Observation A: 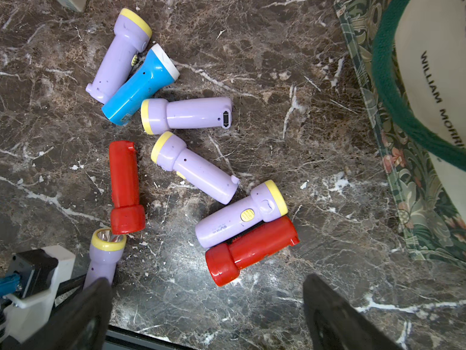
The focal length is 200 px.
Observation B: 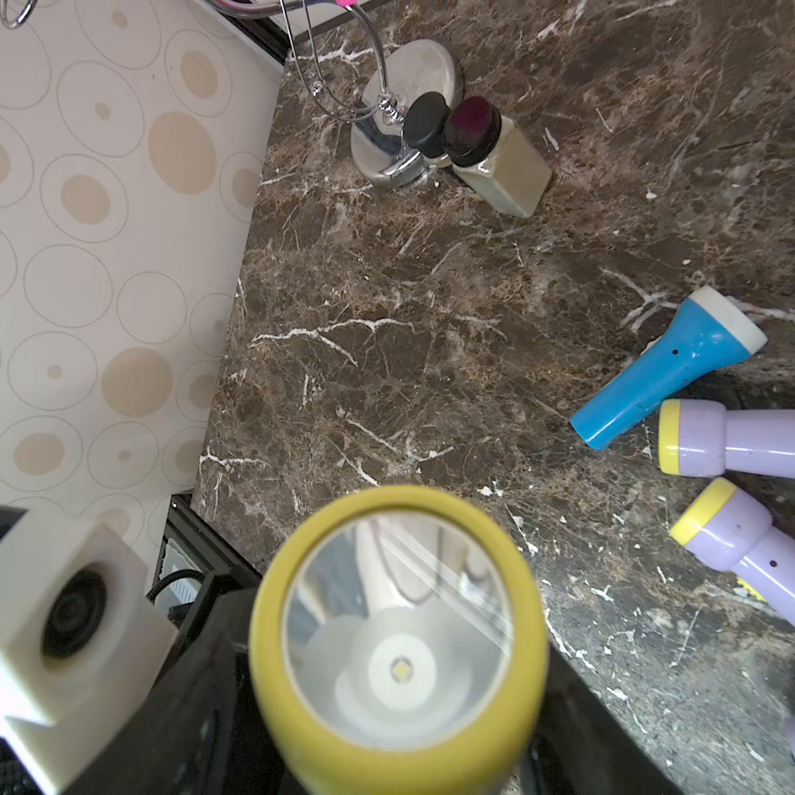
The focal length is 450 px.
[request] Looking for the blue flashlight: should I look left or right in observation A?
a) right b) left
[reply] b) left
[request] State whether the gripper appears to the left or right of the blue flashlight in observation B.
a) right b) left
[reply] b) left
